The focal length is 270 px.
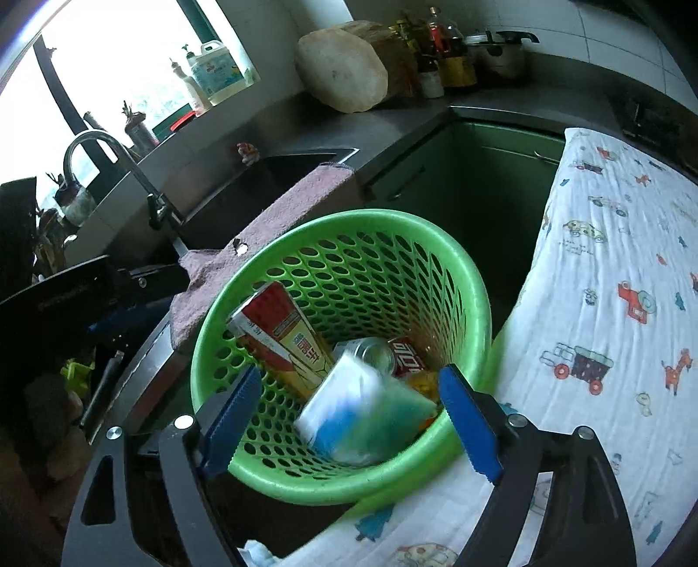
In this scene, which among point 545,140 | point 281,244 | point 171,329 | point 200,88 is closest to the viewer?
point 281,244

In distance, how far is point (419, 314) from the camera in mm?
333

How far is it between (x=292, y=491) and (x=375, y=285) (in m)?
0.258

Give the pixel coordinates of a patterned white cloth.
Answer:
(610, 283)

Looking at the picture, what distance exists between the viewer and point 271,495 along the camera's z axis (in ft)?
0.440

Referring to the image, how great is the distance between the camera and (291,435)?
271 millimetres

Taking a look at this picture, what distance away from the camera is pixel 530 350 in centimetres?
14.5

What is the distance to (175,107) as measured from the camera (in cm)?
58.1

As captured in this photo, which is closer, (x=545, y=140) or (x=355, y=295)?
(x=355, y=295)

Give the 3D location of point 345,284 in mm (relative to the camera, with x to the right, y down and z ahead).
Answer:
(-3, -17, 346)

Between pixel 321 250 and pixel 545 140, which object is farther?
pixel 545 140

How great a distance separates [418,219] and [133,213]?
2.512 feet

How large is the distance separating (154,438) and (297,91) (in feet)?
3.285

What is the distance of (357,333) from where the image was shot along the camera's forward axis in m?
0.413

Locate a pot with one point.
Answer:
(497,52)

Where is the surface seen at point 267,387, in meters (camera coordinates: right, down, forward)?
(-0.097, 0.109, 0.301)

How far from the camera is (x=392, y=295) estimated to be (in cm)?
33.9

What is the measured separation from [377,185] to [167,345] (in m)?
0.434

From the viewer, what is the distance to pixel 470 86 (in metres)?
0.577

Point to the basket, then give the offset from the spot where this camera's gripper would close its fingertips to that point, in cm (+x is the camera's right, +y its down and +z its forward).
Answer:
(441, 248), offset (7.6, -7.7, 8.2)
